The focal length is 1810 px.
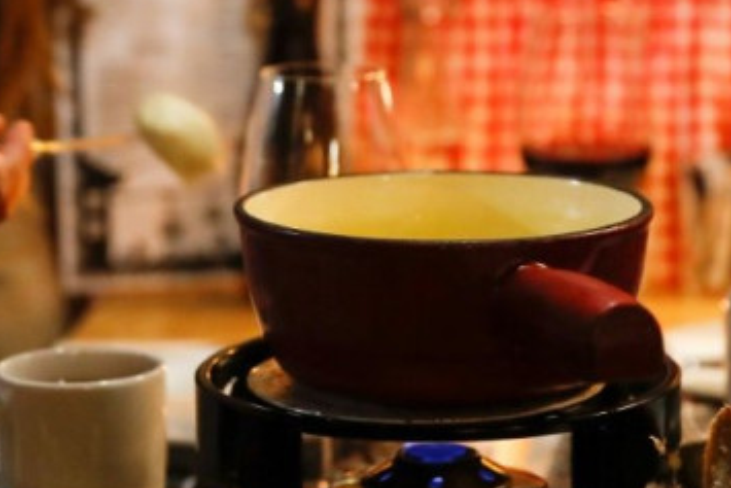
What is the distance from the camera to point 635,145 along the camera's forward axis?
2168mm

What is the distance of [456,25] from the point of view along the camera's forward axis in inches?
93.1

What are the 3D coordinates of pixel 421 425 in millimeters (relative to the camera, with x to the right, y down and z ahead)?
(28, 92, 915)

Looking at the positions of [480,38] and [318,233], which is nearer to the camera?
[318,233]

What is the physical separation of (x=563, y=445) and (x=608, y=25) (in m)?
1.09

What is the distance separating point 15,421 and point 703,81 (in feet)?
4.67

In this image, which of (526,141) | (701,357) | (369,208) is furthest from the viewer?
(526,141)

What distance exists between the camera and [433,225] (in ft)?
3.72

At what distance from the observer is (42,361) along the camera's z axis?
1.22 m

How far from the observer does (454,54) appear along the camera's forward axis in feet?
7.78

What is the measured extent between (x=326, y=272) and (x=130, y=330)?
3.74ft

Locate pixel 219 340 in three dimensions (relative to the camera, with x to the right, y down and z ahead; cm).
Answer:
(-15, 10, 192)

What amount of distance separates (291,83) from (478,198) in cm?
30

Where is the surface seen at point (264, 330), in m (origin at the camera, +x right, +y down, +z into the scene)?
(-0.06, 0.05, 1.01)

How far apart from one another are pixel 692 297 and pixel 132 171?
71 centimetres

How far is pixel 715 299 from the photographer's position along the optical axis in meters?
2.19

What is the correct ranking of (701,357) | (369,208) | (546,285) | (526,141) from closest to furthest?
(546,285) < (369,208) < (701,357) < (526,141)

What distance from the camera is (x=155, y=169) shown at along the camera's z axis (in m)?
2.25

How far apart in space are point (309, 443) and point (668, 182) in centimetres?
116

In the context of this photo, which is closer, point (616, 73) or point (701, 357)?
point (701, 357)

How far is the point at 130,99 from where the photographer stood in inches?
88.6

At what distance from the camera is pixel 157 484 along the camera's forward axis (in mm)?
1165

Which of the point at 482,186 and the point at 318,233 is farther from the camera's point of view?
the point at 482,186
